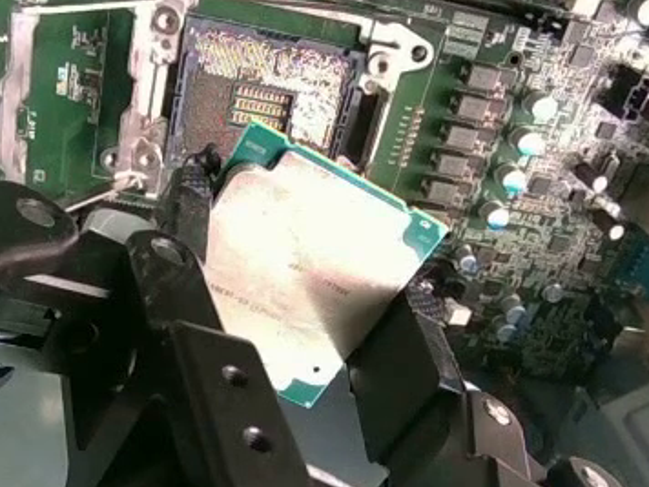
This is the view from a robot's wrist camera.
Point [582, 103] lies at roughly 261 mm from the camera.
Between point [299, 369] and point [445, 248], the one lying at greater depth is point [445, 248].
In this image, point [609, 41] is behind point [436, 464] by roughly 140 mm.
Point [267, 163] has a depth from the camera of 146 mm.
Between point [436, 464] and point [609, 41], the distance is 188 mm.
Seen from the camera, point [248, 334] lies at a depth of 144 mm.
